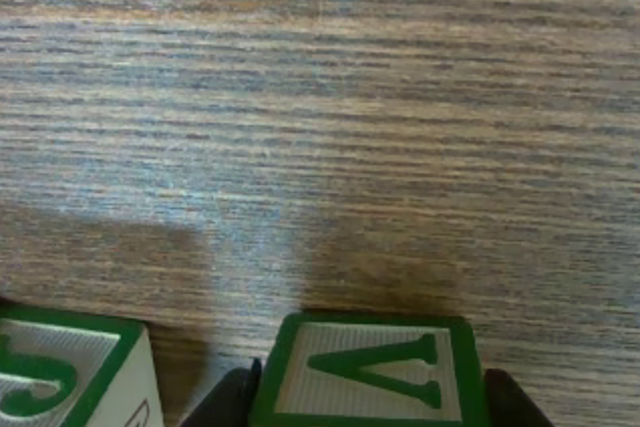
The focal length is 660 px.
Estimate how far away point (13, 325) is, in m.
0.11
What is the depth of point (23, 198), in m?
0.10
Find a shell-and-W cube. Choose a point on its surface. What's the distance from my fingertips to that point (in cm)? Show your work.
Where the fingertips would meet: pixel (368, 401), depth ~ 9.5 cm
Shell-and-W cube: pixel (369, 411), depth ~ 8.1 cm
Forward = object depth - fingertip depth = 8.1 - 9.5 = -1.4 cm
Right of the fingertips ~ 0.0 cm
Down from the fingertips ~ -0.4 cm
Straight-line distance = sqrt(forward**2 + right**2 + down**2) = sqrt((-1.4)**2 + 0.0**2 + (-0.4)**2) = 1.5 cm
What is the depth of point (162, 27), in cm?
8.7
